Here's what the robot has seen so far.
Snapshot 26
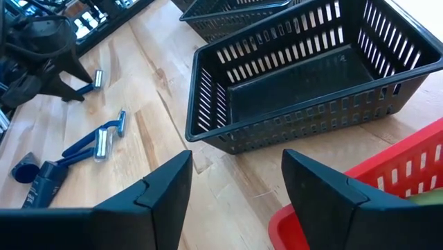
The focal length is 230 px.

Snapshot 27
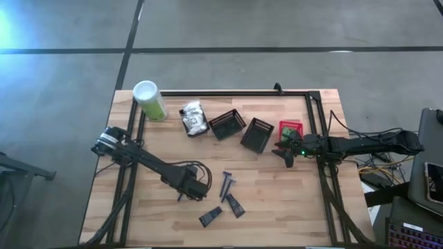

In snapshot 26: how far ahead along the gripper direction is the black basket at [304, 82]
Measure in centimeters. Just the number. 11.5
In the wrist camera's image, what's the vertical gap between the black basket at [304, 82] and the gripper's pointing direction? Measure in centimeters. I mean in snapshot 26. 1.8 up
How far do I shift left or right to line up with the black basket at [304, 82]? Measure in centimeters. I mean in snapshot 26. 6.8 to the right
